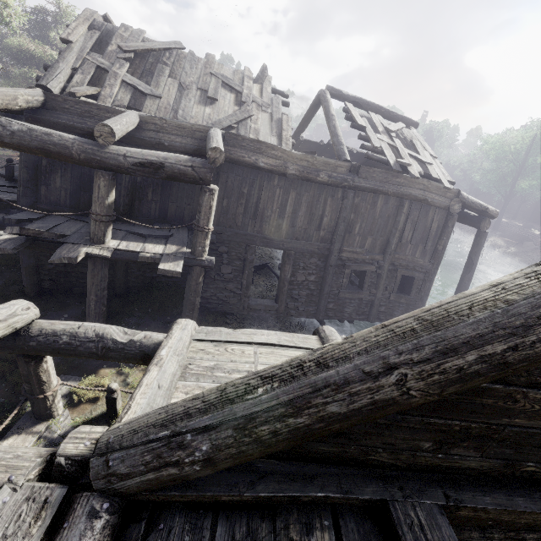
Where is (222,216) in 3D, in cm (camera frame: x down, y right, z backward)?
(-177, -158, -893)

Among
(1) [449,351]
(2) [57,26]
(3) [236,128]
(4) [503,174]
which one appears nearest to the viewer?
(1) [449,351]

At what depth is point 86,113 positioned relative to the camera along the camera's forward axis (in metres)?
7.21

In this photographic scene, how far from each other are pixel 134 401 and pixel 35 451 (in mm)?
676

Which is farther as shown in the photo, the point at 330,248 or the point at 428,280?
the point at 428,280

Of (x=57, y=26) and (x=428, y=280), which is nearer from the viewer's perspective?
(x=428, y=280)

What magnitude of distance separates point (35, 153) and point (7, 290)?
18.2 feet

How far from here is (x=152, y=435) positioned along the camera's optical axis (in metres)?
1.64

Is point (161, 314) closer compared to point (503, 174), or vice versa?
point (161, 314)

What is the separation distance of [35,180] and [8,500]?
8.59 meters

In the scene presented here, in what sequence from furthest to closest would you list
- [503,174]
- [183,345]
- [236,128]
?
[503,174] > [236,128] > [183,345]

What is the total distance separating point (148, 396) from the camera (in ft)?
8.06

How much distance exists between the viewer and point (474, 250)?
11.8 meters

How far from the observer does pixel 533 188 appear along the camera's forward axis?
30094mm

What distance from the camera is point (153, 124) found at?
763cm

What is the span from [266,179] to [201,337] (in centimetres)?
644

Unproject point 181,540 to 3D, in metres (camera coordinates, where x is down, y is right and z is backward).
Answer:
(1.69, -0.56, -1.69)

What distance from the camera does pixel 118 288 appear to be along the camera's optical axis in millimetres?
8945

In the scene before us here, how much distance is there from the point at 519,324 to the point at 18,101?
910 cm

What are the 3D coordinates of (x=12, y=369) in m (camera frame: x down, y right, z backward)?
(2.12, -5.51, -5.77)

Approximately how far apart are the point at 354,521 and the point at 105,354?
12.4ft

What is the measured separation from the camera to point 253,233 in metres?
9.32

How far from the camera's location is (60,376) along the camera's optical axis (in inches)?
232
